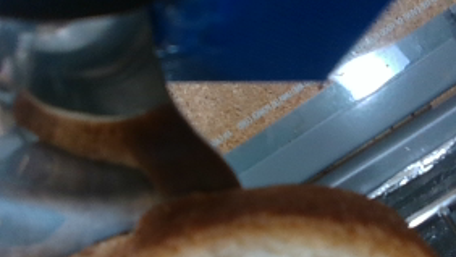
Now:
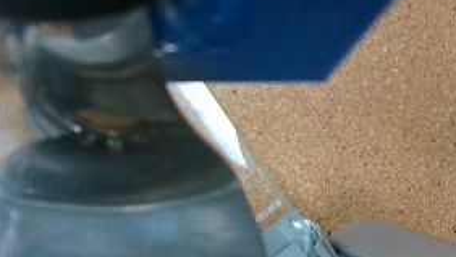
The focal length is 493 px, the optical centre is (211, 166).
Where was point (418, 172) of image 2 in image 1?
out of view
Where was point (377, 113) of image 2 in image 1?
out of view
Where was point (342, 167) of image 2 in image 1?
out of view
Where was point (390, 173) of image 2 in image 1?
out of view
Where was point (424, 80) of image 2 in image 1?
out of view
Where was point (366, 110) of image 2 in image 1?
out of view
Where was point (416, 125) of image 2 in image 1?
out of view
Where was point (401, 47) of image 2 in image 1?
out of view
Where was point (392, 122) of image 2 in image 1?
out of view
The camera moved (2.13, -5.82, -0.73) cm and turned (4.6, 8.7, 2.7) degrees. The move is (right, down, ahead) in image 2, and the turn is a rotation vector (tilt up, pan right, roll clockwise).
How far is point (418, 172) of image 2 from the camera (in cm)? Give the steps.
In image 1: out of view, so can't triangulate
Estimated depth ≈ 27.8 cm
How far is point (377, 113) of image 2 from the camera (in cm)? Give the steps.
In image 1: out of view, so can't triangulate
Estimated depth ≈ 27.3 cm
